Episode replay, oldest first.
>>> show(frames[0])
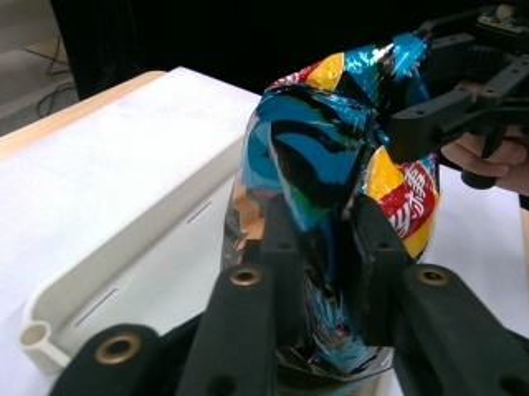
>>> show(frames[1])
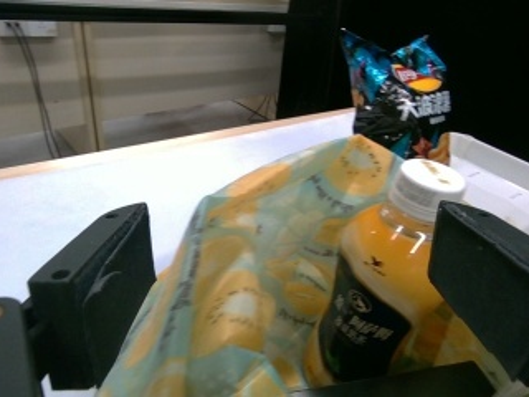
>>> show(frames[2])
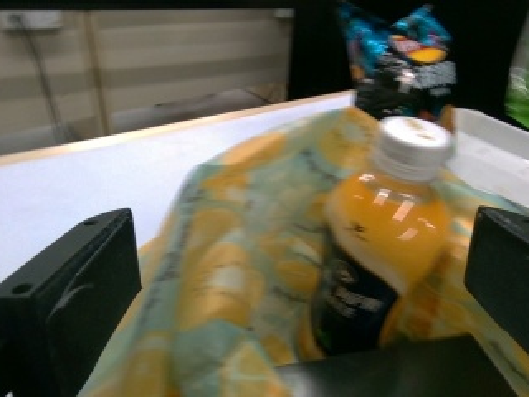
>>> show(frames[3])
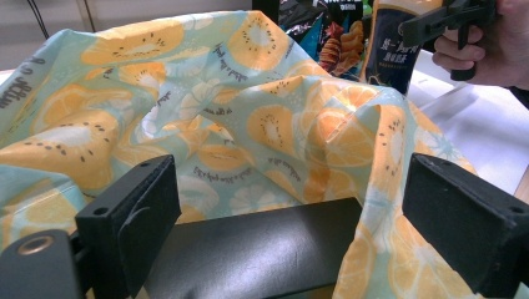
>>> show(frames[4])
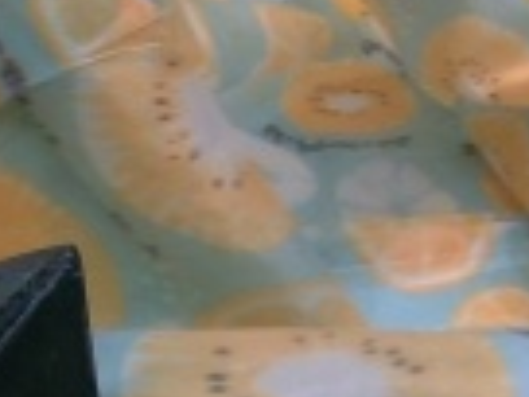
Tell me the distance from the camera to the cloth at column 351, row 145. approximately 0.270 metres
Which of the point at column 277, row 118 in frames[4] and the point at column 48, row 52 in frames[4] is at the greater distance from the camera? the point at column 277, row 118 in frames[4]
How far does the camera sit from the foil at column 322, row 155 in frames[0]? approximately 0.097 metres
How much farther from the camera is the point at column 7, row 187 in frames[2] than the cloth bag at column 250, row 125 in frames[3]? 0.156 metres
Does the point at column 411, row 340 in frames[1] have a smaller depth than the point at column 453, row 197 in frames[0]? yes
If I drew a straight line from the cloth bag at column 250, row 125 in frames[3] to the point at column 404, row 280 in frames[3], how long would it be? approximately 0.136 metres
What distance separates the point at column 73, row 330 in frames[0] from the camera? approximately 0.242 metres
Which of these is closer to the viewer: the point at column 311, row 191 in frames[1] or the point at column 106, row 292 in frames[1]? the point at column 106, row 292 in frames[1]
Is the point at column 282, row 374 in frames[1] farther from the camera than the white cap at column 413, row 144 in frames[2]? yes
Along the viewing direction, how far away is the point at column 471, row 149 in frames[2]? approximately 0.533 metres
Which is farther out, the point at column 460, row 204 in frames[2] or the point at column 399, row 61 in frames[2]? the point at column 399, row 61 in frames[2]
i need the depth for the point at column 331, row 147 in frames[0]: approximately 0.097 metres
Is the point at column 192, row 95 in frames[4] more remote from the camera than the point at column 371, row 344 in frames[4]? yes
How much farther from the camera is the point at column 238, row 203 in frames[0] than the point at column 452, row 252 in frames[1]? 0.065 metres
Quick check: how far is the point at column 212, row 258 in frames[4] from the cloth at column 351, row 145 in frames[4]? approximately 0.139 metres
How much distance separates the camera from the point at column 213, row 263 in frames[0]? approximately 0.298 metres
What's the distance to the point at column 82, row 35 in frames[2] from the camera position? approximately 1.282 metres
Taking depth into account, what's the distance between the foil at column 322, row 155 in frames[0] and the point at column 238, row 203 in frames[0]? approximately 0.064 metres
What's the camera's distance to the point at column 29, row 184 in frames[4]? approximately 0.139 metres
